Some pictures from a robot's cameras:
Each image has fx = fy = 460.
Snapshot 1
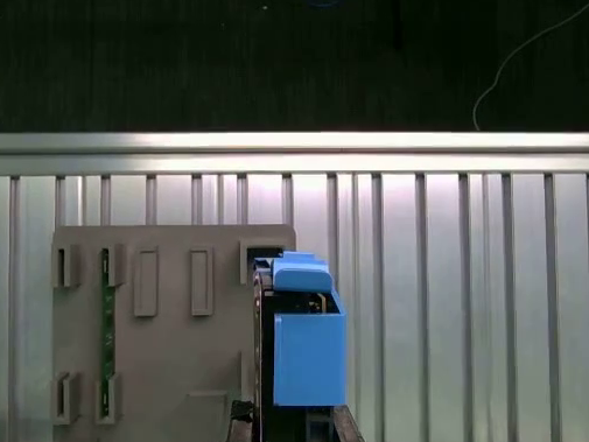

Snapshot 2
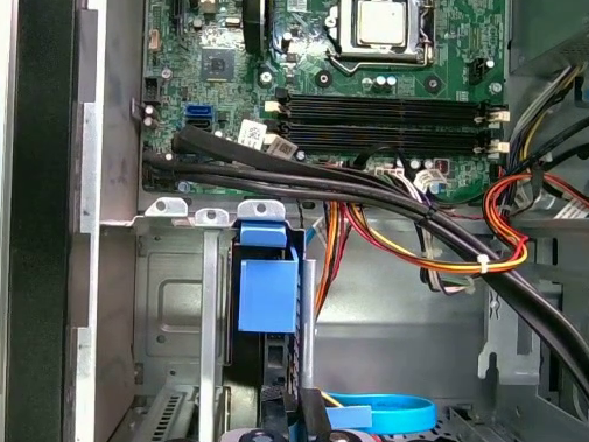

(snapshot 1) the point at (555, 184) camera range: 17.0 in
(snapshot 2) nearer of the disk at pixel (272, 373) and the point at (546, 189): the disk at pixel (272, 373)
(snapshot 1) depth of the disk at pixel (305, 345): 4.7 in
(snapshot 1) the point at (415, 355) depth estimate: 16.3 in
